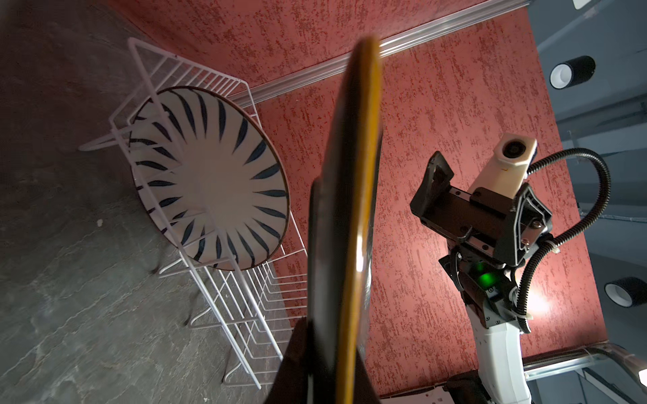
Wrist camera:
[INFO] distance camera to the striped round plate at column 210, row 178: 26.1 centimetres
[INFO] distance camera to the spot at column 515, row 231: 20.3 centimetres
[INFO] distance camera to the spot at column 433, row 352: 74.2 centimetres
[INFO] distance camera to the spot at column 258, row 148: 23.2 centimetres
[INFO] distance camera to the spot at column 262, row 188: 25.0 centimetres
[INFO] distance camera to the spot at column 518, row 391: 37.1 centimetres
